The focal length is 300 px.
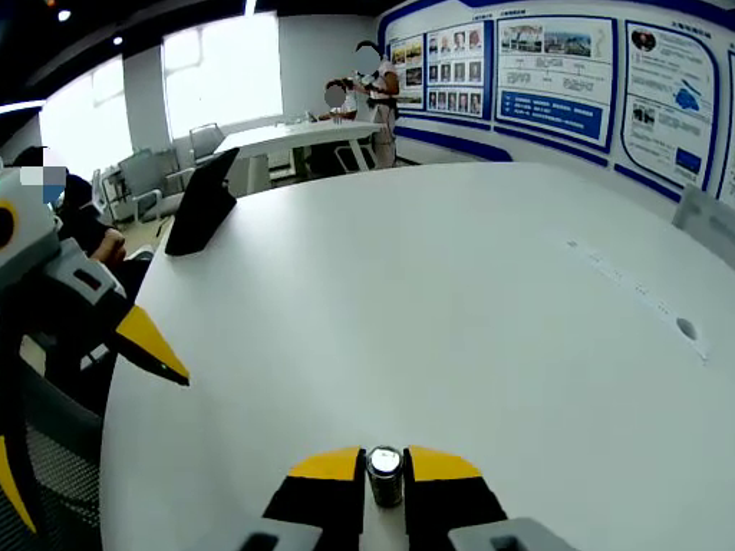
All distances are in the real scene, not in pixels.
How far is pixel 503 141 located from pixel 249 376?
113.32 inches

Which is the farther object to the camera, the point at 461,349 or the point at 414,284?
the point at 414,284

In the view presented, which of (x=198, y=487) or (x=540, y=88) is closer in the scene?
(x=198, y=487)

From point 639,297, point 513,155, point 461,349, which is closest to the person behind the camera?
point 461,349

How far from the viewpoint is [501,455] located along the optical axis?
0.481 feet

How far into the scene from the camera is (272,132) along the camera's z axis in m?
2.270

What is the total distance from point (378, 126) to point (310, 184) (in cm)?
164.8

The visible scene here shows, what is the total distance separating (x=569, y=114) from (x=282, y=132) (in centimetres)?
220.4

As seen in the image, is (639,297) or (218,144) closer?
(639,297)

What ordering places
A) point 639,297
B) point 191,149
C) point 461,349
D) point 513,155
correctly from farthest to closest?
point 191,149 → point 513,155 → point 639,297 → point 461,349

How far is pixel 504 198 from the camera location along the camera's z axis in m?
0.533

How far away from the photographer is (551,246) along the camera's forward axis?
0.368 metres

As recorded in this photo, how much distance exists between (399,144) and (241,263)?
4261 mm

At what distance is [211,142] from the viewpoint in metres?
3.438

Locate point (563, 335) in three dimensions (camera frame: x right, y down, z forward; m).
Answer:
(0.176, 0.050, 0.227)

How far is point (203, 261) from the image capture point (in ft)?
1.233

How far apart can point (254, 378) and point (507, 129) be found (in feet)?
9.337

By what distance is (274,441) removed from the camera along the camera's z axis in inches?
6.51

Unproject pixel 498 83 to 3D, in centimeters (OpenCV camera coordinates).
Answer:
(113.6, -177.5, 215.3)

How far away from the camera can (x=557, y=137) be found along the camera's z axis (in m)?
1.840

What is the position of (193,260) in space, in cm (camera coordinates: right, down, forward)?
(-25.0, -2.7, 38.3)

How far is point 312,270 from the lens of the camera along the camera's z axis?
0.334 m

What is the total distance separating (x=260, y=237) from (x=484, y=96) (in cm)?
286.6
